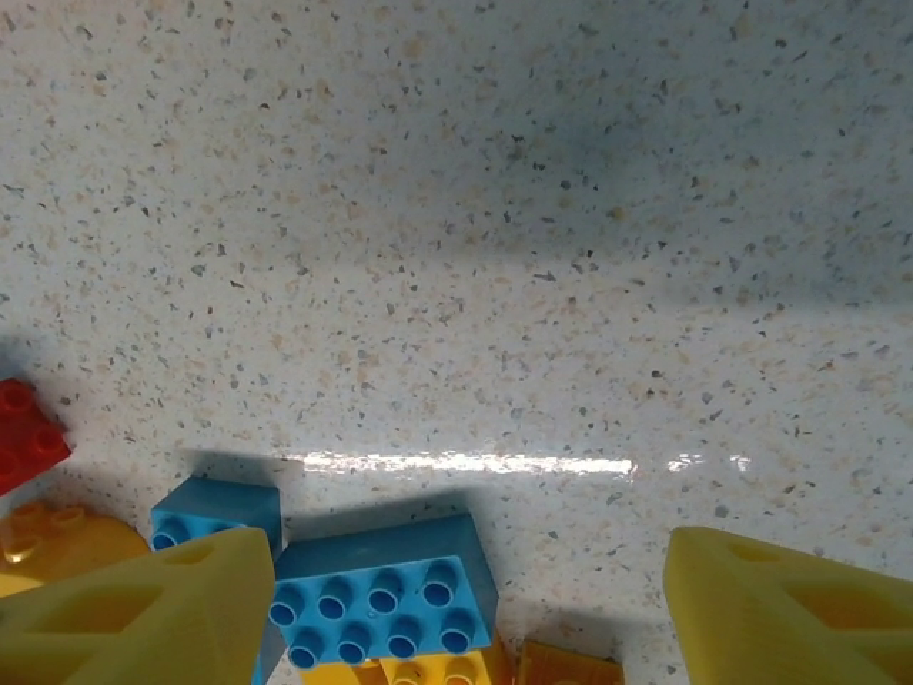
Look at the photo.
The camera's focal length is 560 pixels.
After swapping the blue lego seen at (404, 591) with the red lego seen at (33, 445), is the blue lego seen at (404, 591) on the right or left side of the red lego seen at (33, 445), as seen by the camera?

left

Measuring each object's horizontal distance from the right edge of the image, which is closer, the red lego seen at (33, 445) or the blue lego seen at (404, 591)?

the blue lego

